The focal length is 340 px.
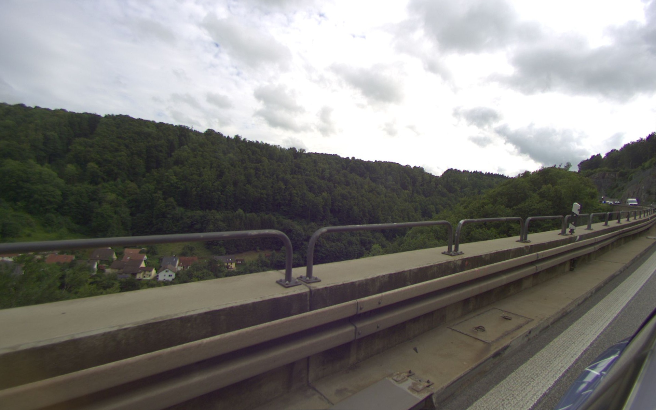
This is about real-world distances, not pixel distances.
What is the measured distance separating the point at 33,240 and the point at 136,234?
1.39 ft

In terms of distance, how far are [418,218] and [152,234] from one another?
8.02ft

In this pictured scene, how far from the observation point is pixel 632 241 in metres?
12.3

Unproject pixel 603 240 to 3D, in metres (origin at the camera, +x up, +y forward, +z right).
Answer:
(-0.95, 8.57, 7.08)

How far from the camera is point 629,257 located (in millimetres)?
8737

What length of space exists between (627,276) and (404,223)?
6646mm

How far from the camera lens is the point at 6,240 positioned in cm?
153

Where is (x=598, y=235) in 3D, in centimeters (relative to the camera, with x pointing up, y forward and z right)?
(-82, 844, 683)

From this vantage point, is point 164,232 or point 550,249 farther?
point 550,249

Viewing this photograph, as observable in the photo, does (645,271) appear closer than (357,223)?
No

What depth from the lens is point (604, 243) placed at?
8.19 m

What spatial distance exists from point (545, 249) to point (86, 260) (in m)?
17.2

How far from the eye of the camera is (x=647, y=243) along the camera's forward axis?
11727 millimetres

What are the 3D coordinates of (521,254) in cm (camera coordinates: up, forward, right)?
(-77, 514, 299)

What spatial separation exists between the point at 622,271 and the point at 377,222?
741cm

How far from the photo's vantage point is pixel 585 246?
7306 mm

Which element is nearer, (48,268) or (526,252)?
(526,252)

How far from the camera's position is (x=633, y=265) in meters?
8.17

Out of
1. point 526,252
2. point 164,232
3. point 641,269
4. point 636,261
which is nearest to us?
point 164,232

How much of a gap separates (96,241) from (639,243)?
15425 millimetres

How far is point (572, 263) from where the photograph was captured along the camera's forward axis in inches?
275

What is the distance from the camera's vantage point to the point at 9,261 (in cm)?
1173

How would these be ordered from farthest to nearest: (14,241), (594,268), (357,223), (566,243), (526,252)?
(594,268)
(566,243)
(526,252)
(357,223)
(14,241)
